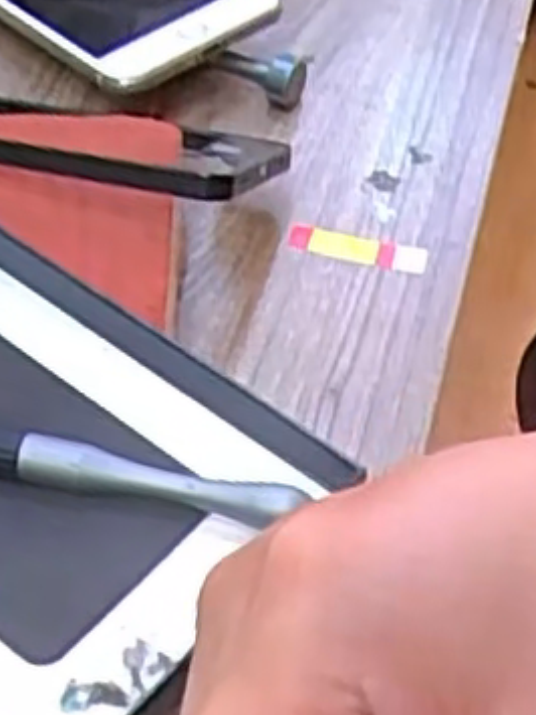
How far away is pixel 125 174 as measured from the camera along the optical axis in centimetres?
36.6

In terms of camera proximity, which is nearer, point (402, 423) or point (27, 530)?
point (27, 530)

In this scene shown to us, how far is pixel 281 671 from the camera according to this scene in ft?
0.603

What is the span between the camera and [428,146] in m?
0.454

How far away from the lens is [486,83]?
0.482 metres

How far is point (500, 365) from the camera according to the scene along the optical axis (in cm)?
137.6

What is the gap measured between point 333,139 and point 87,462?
0.198 m

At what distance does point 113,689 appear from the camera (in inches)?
10.77

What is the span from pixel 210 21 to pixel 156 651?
25.4cm

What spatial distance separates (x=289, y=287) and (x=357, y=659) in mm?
238

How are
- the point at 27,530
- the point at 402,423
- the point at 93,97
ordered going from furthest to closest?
the point at 93,97 > the point at 402,423 > the point at 27,530

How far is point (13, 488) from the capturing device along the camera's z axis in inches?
11.91

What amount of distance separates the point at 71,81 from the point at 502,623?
13.08 inches

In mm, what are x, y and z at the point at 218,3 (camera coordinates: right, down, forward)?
(-17, -125, 455)

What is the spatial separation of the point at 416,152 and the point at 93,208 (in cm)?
13.1

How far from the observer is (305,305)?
0.406 m

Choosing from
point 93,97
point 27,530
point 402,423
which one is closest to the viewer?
point 27,530

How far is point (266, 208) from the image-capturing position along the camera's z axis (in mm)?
431

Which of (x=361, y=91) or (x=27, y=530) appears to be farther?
(x=361, y=91)

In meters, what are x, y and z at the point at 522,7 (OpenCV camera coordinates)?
(0.100, -0.138, 0.512)

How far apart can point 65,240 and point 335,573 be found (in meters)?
0.211

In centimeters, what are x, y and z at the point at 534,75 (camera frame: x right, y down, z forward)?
(35.4, -37.4, 172.3)
